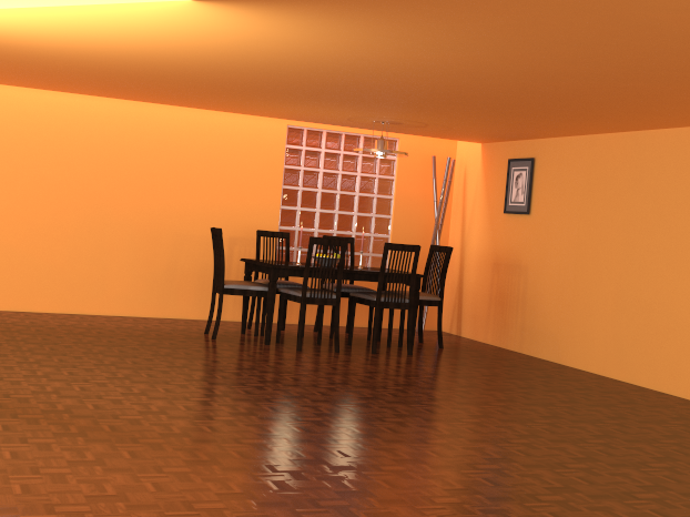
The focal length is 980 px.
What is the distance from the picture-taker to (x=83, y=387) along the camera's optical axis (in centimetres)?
477

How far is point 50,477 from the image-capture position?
10.5ft

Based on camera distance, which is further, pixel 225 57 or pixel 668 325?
pixel 668 325

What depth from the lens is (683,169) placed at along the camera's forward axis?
6.43 metres

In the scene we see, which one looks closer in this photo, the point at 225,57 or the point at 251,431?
the point at 251,431

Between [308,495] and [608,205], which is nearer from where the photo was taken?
[308,495]

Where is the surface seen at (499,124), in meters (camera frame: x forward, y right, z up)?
(7.14, 1.11, 0.96)

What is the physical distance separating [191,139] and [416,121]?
196 centimetres

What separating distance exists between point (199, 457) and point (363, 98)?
321cm

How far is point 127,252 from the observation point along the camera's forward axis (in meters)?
7.95

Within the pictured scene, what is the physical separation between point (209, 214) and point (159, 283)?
710 millimetres

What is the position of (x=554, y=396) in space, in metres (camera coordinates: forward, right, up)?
(5.89, 1.23, -0.81)

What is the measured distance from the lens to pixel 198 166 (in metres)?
8.14

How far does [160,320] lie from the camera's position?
7953mm

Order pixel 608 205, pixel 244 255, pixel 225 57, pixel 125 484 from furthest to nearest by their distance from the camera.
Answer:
1. pixel 244 255
2. pixel 608 205
3. pixel 225 57
4. pixel 125 484

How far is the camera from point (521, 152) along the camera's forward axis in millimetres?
8124

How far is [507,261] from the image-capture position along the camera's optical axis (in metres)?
8.22

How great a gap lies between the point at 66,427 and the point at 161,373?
1.50 metres

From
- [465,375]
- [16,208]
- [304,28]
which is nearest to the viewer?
[304,28]

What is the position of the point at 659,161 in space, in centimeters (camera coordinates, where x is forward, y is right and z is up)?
(664, 208, 65)

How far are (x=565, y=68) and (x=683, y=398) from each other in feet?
8.75

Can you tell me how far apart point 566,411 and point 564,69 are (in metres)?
1.89

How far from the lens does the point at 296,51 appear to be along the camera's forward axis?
15.4 ft
